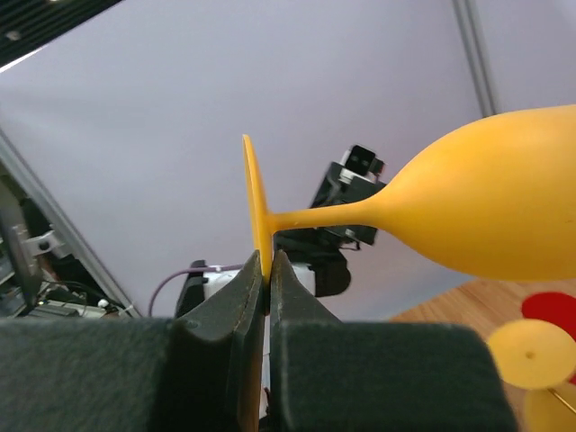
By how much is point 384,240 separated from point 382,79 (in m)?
0.404

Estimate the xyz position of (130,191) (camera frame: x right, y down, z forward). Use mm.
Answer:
(-369, -53, 828)

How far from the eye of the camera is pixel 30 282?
75.2 cm

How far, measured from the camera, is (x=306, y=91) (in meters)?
0.788

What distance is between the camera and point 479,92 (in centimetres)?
81.5

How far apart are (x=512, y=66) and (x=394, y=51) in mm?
241

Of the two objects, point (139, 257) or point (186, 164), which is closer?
point (186, 164)

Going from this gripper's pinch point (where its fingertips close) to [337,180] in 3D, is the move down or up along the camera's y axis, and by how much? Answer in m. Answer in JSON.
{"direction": "up", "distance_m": 0.067}

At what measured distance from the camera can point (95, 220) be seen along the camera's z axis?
84.5cm

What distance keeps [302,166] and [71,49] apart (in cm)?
55.1

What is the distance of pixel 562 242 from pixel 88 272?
100.0 cm

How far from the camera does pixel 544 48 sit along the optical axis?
2.061ft

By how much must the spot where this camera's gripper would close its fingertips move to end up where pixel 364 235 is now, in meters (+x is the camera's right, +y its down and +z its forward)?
(0.112, 0.009, 0.320)

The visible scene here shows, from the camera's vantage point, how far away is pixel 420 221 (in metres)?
0.137

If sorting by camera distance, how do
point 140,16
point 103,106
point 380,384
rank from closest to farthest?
point 380,384 < point 140,16 < point 103,106

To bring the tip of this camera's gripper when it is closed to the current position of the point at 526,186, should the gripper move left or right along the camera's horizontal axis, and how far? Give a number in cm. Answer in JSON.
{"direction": "right", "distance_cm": 8.9}

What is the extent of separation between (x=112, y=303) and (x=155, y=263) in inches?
6.06

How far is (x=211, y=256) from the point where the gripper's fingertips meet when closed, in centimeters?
77.4

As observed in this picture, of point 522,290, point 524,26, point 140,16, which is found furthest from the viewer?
point 522,290

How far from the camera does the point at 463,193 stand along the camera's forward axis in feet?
0.423

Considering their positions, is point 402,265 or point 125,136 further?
point 402,265

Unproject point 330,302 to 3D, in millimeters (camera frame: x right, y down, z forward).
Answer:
(127, 250, 983)

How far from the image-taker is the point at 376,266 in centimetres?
95.5

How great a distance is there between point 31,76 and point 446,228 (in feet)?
2.944

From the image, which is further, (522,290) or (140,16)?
(522,290)

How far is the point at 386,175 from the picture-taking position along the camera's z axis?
34.13 inches

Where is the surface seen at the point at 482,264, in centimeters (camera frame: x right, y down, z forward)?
(7.7, 2.0, 13.5)
